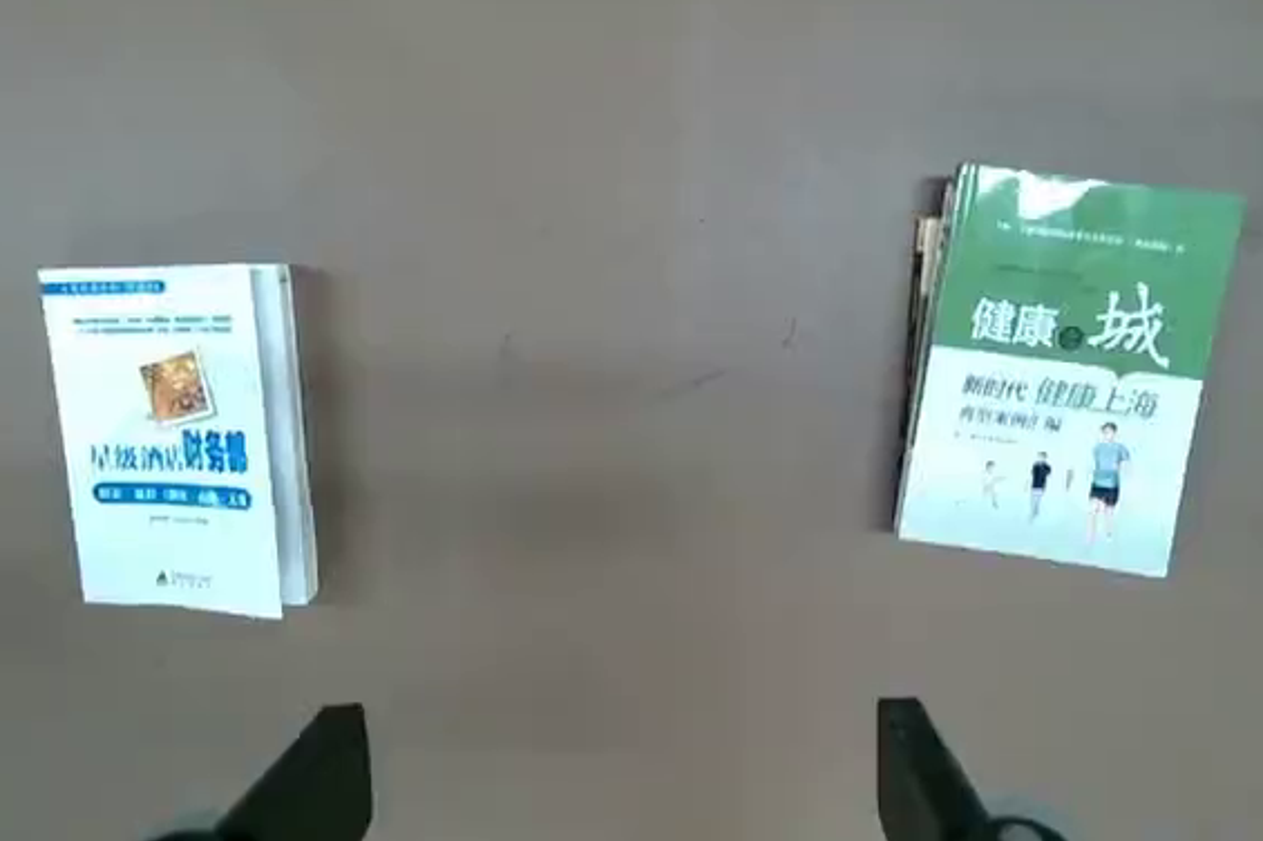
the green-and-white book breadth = 0.181 m
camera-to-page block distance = 0.602 m
